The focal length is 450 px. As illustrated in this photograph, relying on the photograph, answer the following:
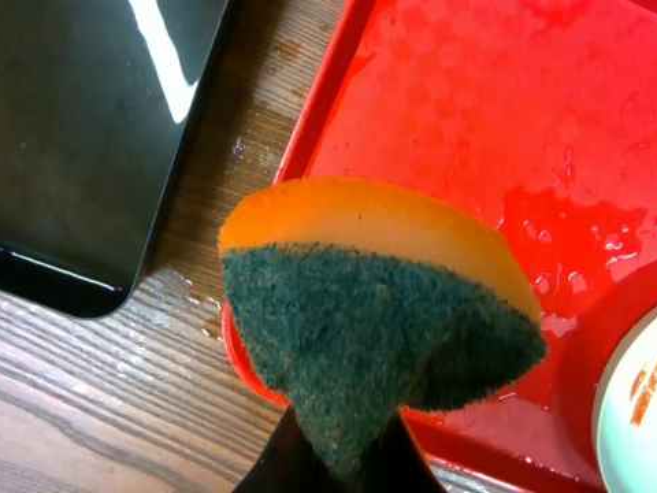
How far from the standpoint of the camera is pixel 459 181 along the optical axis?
0.833 ft

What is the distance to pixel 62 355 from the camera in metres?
0.27

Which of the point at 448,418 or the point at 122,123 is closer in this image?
the point at 122,123

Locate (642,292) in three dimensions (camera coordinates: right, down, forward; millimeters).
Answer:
(192, 28, 262)

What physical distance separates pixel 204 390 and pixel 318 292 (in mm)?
237

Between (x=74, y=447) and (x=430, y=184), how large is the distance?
27.4 centimetres

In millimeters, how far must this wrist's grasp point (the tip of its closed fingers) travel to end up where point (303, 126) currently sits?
175

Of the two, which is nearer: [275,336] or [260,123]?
[275,336]

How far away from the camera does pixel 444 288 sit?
0.07 meters

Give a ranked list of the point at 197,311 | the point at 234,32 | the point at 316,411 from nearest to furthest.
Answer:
the point at 316,411, the point at 234,32, the point at 197,311

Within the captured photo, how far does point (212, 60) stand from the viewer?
0.23 metres

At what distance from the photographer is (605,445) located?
0.27 metres

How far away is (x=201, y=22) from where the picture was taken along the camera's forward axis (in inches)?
9.48

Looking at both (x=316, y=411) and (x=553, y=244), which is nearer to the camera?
(x=316, y=411)

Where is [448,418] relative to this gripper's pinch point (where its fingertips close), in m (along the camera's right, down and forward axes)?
(0.073, 0.074, 0.181)

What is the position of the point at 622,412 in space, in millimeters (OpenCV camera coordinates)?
(187, 106, 273)

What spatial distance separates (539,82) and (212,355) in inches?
9.79

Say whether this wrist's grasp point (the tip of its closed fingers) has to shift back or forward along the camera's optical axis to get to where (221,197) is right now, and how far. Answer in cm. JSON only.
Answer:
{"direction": "forward", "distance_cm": 16.3}

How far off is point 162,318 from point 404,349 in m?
0.23

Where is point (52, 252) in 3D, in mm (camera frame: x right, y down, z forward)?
(-158, 4, 259)

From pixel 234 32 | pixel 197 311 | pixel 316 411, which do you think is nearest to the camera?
pixel 316 411

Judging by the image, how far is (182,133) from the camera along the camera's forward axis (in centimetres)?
23.0

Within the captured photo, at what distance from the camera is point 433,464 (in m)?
0.28

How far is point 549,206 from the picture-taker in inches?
10.05

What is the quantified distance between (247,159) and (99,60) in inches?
3.71

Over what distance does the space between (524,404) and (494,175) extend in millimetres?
145

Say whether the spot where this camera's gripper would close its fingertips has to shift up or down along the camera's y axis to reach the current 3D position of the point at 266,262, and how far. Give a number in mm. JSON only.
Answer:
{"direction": "up", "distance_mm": 32}
